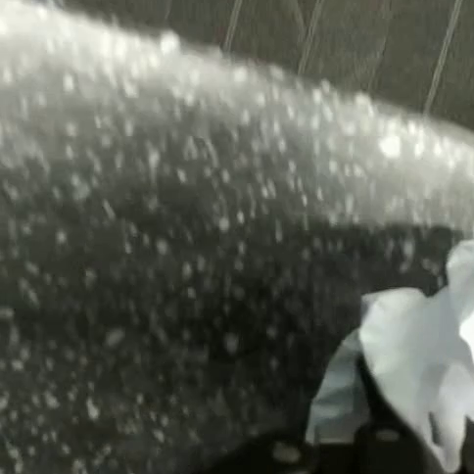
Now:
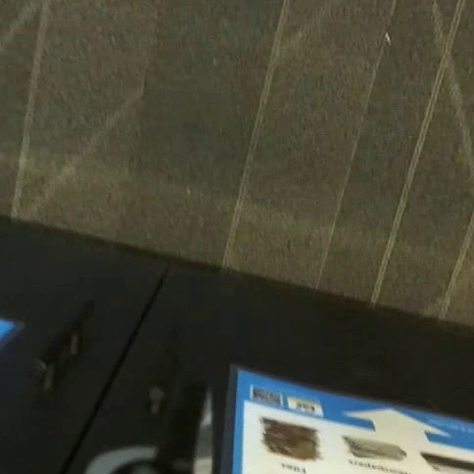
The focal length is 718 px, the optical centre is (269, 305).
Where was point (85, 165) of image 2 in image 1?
out of view
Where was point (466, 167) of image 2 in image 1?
[291, 13]
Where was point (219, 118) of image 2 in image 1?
out of view
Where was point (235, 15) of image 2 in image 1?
out of view
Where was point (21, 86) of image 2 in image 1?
out of view
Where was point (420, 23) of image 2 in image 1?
out of view
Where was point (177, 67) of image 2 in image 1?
out of view
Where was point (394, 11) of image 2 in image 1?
out of view
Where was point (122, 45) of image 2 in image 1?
out of view
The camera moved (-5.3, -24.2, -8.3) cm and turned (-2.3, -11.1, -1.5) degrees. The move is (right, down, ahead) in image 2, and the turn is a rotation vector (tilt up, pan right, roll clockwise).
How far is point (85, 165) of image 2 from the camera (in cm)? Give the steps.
Match in image 1: out of view, so can't triangulate
Depth by eye ≈ 102.1 cm
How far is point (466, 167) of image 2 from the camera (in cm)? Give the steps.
Match in image 1: (291, 13)
Lens distortion: small
Corrected for the turn = (291, 13) rotated by (2.3, 11.1, 1.5) degrees = (443, -27)
Shift in y = -27 - 167 = -194 px
Pixels from centre = -27 - 305 = -332 px
Depth = (focal length × move down - pixels from centre × move ahead) / shift = (718 × (-24.2) - (-332) × (-8.3)) / (-194) = (-17375.6 - 2755.6) / (-194) = -20131.2 / (-194) = 103.8 cm
